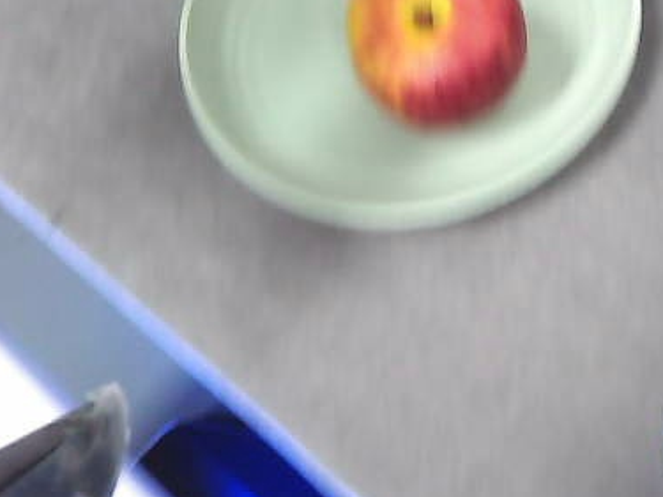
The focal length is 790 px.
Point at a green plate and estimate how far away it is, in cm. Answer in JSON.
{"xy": [287, 115], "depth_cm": 36.3}
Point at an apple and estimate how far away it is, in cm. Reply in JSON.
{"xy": [435, 16], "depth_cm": 29.3}
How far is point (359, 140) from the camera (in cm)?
35.4
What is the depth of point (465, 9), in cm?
28.9
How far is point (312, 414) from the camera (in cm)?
31.9
